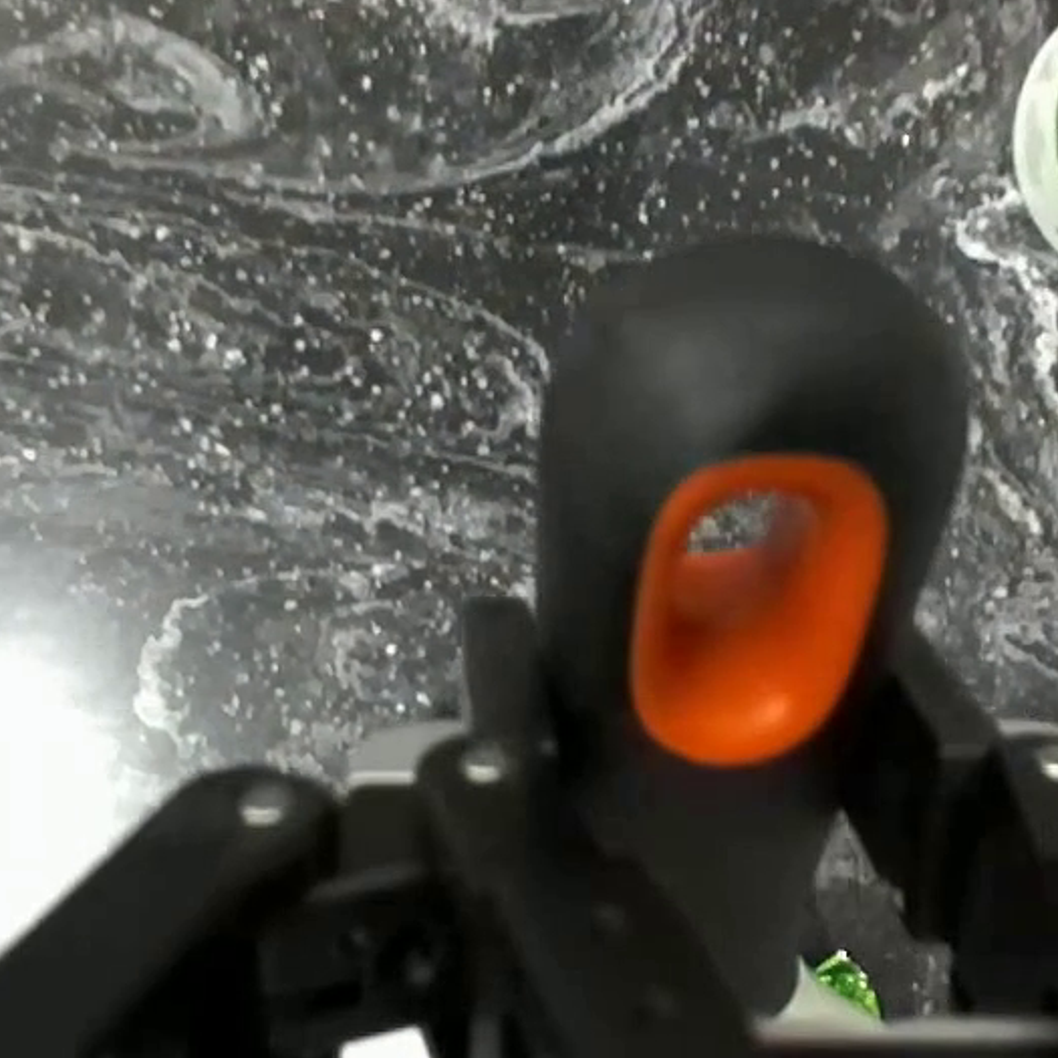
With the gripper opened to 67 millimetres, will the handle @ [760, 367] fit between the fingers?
Yes.

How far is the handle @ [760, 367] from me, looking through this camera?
4.9 inches.

